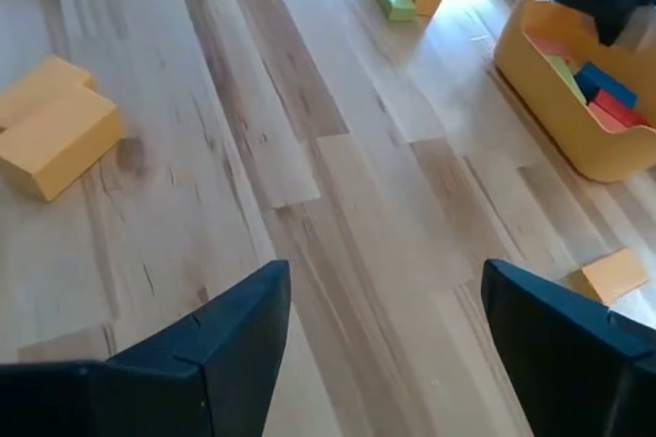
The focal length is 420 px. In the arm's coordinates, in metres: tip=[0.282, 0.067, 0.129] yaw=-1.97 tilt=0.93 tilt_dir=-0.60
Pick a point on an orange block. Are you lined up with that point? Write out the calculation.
Orange block: at (612, 275)
Going straight down, the gripper lands at: (303, 371)
Offset right in the image ≈ 0.225 m
Offset up in the image ≈ 0.076 m
Image right, in the arm's axes = (cos(yaw), sin(yaw)) = (cos(-1.97), sin(-1.97)) = (-0.389, -0.921)
Image up, in the arm's axes = (-sin(yaw), cos(yaw)) = (0.921, -0.389)
Move = offset right * image right + offset up * image up = 0.225 * (-0.389, -0.921) + 0.076 * (0.921, -0.389) = (-0.018, -0.237) m
Goal = tip + move = (0.282, 0.067) + (-0.018, -0.237) = (0.264, -0.170) m
Length of the move = sqrt((-0.018)^2 + (-0.237)^2) = 0.238 m
Lined up (within 0.02 m)? 0.238 >= 0.02, so no
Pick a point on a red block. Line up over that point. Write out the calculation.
Red block: at (624, 114)
Going straight down, the gripper lands at: (303, 371)
Offset right in the image ≈ 0.288 m
Offset up in the image ≈ 0.236 m
Image right, in the arm's axes = (cos(yaw), sin(yaw)) = (cos(-1.97), sin(-1.97)) = (-0.389, -0.921)
Image up, in the arm's axes = (-sin(yaw), cos(yaw)) = (0.921, -0.389)
Move = offset right * image right + offset up * image up = 0.288 * (-0.389, -0.921) + 0.236 * (0.921, -0.389) = (0.105, -0.357) m
Goal = tip + move = (0.282, 0.067) + (0.105, -0.357) = (0.387, -0.290) m
Length of the move = sqrt(0.105^2 + (-0.357)^2) = 0.372 m
Lined up to begin with (within 0.02 m)? 0.372 >= 0.02, so no
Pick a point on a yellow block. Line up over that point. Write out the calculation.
Yellow block: at (56, 143)
Going straight down, the gripper lands at: (303, 371)
Offset right in the image ≈ -0.144 m
Offset up in the image ≈ 0.101 m
Image right, in the arm's axes = (cos(yaw), sin(yaw)) = (cos(-1.97), sin(-1.97)) = (-0.389, -0.921)
Image up, in the arm's axes = (-sin(yaw), cos(yaw)) = (0.921, -0.389)
Move = offset right * image right + offset up * image up = -0.144 * (-0.389, -0.921) + 0.101 * (0.921, -0.389) = (0.149, 0.093) m
Goal = tip + move = (0.282, 0.067) + (0.149, 0.093) = (0.431, 0.160) m
Length of the move = sqrt(0.149^2 + 0.093^2) = 0.176 m
Lined up to begin with (within 0.02 m)? 0.176 >= 0.02, so no
